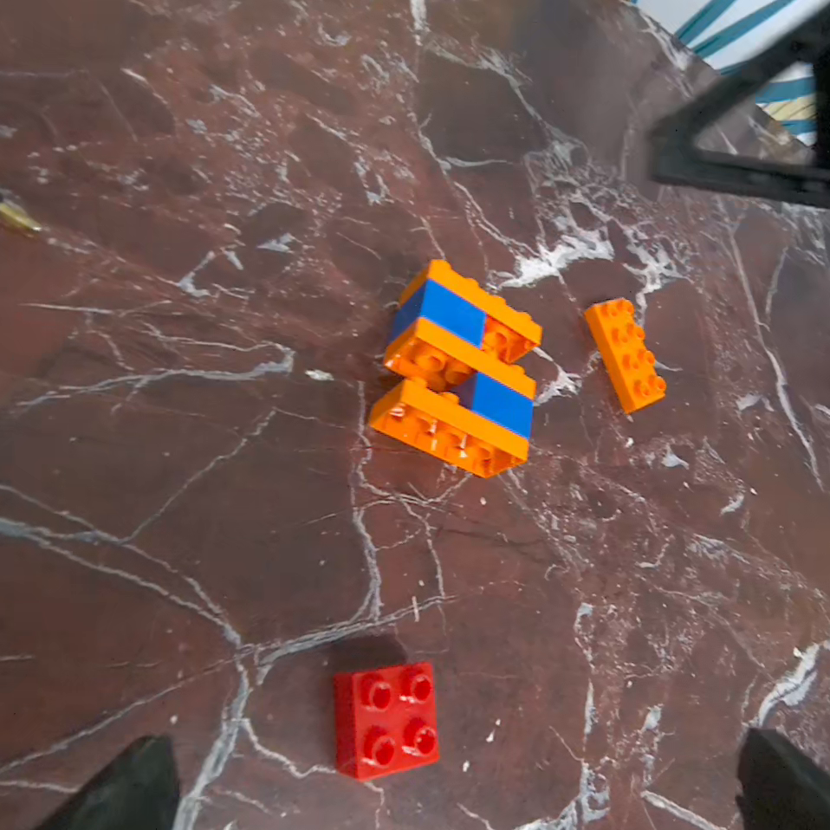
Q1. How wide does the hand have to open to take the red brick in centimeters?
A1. Approx. 3.6 centimeters.

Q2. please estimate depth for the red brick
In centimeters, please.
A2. Approx. 20.2 centimeters.

